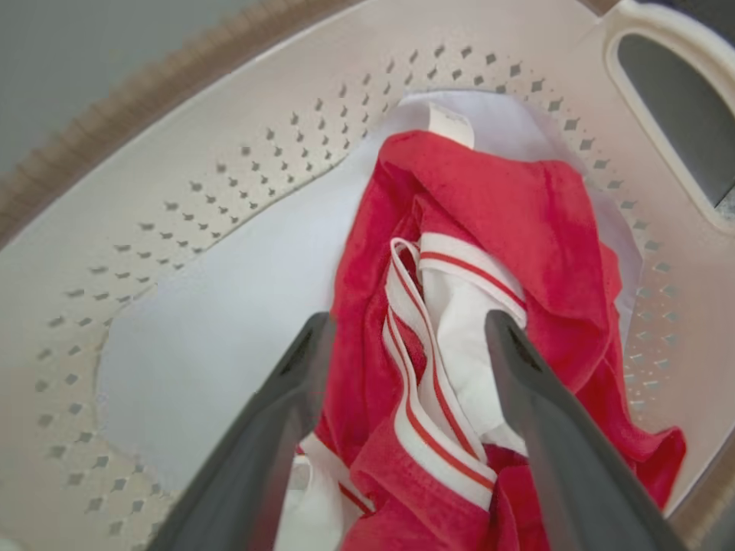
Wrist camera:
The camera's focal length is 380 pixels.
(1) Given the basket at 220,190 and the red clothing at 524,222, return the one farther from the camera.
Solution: Between the basket at 220,190 and the red clothing at 524,222, the more distant from the lens is the basket.
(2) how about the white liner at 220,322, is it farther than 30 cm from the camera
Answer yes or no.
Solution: No
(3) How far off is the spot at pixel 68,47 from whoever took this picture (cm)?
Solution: Measured from the camera, the spot at pixel 68,47 is 26.4 cm away.
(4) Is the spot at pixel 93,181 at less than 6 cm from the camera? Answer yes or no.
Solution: No
